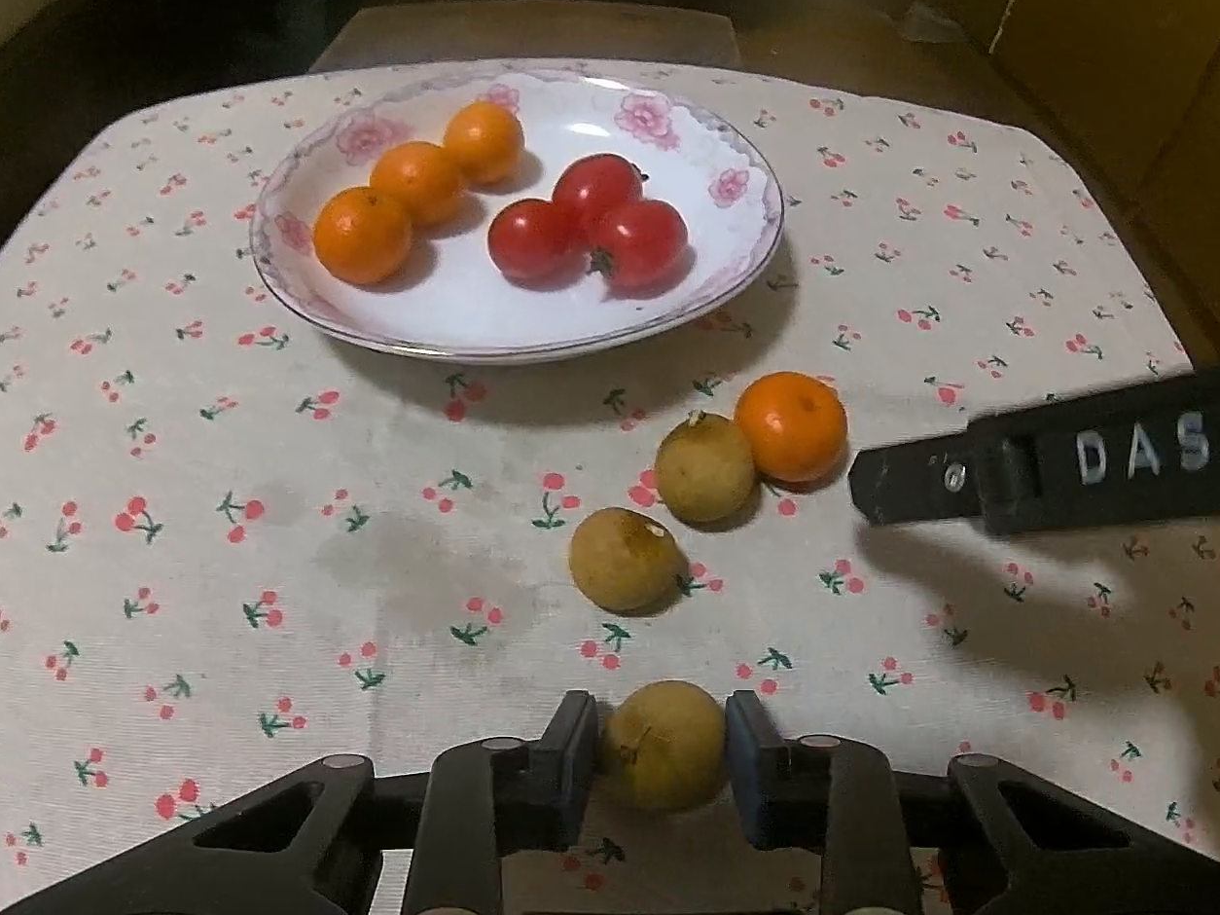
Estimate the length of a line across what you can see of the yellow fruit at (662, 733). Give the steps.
Physical size ≈ 2.8 cm
Edges: (662, 681), (662, 811)
Apparent size = 811 − 681 = 130 px
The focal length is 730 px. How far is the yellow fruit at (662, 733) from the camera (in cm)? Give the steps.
Depth = focal length × physical size ÷ apparent size = 730 × 2.8 ÷ 130 = 15.7 cm
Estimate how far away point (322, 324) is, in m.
0.18
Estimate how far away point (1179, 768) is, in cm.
18.6
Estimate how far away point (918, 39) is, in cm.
107.6
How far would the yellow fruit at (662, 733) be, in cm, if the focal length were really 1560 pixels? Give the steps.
Depth = focal length × physical size ÷ apparent size = 1560 × 2.8 ÷ 130 = 33.6 cm
